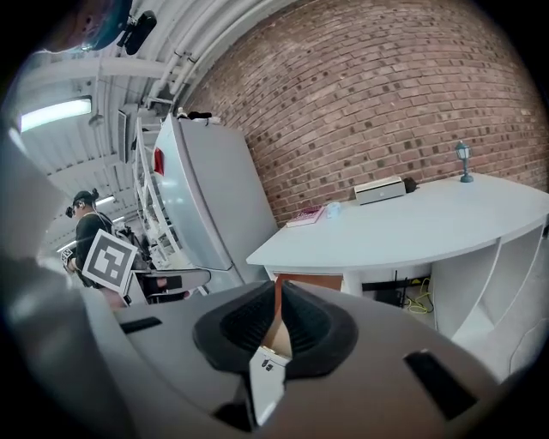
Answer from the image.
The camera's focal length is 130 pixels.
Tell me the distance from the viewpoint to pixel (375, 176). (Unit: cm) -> About 63.5 centimeters
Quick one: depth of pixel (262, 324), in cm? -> About 8.4 centimeters
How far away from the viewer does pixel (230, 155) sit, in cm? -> About 74.9 centimeters
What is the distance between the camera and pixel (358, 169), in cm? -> About 67.1 centimeters
